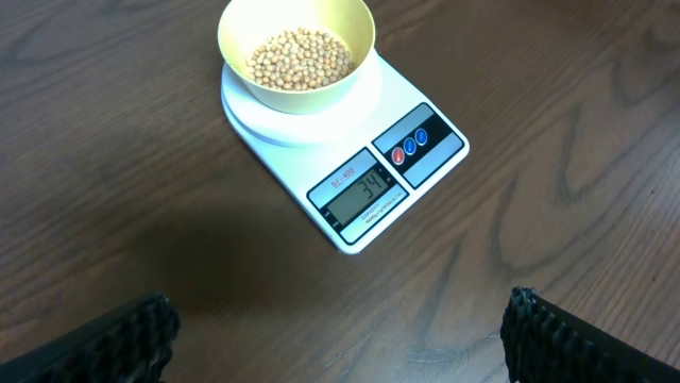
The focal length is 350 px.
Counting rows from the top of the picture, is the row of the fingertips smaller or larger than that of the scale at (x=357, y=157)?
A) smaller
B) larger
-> B)
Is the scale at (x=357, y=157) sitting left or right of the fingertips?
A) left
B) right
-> B)
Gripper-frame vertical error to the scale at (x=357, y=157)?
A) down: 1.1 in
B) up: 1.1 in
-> A)
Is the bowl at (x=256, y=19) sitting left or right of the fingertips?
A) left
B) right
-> A)
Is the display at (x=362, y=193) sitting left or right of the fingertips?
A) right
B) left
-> A)
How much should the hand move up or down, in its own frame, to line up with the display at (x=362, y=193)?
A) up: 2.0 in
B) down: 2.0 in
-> B)
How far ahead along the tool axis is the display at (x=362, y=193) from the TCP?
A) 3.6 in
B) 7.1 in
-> B)
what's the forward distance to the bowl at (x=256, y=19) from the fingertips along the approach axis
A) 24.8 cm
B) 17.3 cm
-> A)
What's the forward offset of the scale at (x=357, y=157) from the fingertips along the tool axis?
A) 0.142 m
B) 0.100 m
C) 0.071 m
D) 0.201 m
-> D)
